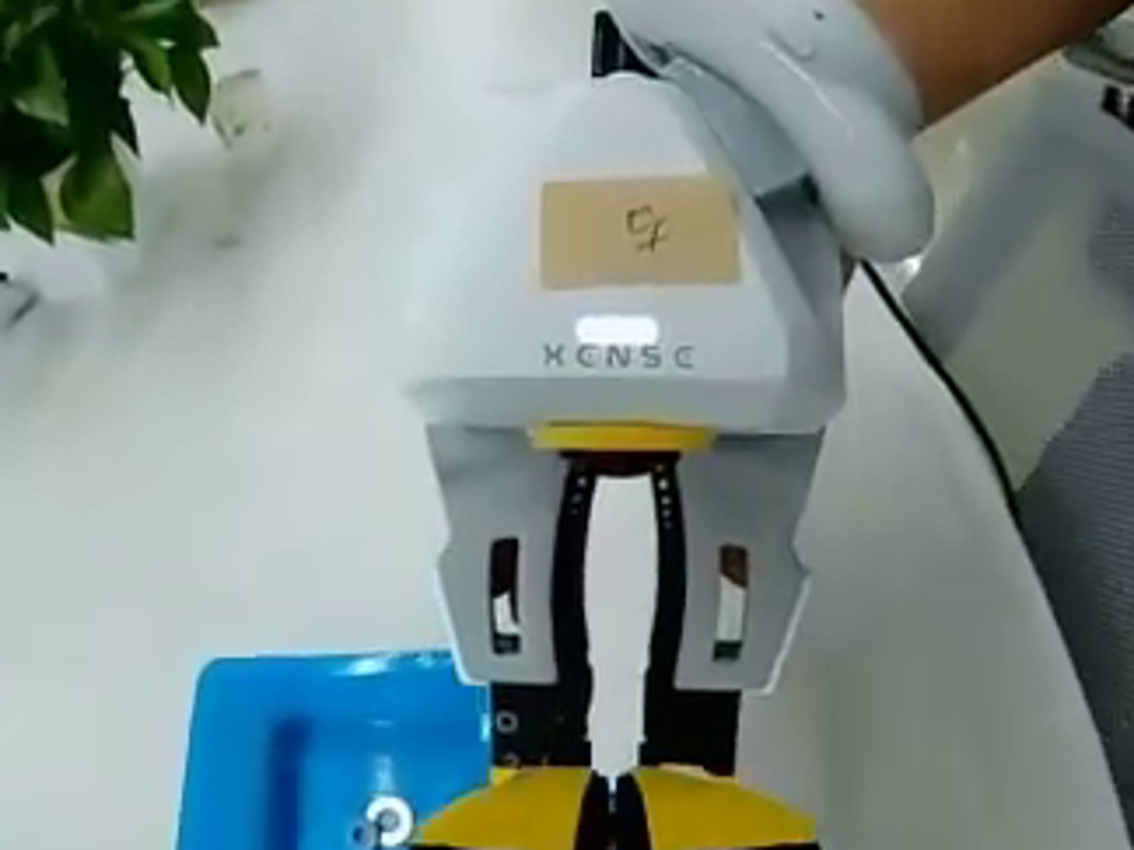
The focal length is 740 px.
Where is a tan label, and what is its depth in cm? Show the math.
Location: (617, 232)
Opposite edges: (544, 234), (736, 234)
Size in the image = 736 - 544 = 192 px
True size ~ 2.5 cm
Distance = focal length * true size / size in the image = 740 * 2.5 / 192 = 9.6 cm
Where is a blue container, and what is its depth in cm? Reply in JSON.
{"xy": [323, 757], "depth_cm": 27.0}
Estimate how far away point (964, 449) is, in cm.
34.6
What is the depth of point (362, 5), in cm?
101.0
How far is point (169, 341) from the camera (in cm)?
46.6
